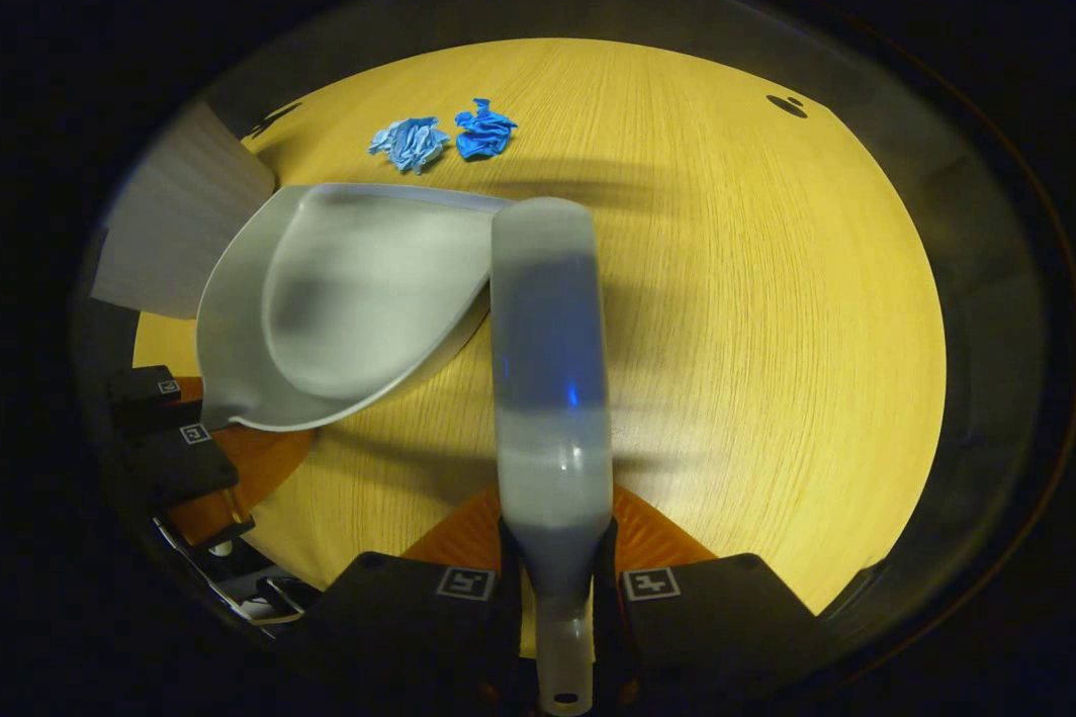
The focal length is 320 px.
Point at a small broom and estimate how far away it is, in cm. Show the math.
Position in the image: (551, 373)
Edges: (496, 461), (610, 454)
Size in the image = √((610 - 496)² + (461 - 454)²) = 114 px
True size ≈ 3.7 cm
Distance = focal length · true size / size in the image = 320 · 3.7 / 114 = 10.4 cm
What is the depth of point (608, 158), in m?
0.169
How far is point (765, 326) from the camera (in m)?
0.150
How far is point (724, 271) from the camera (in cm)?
15.5
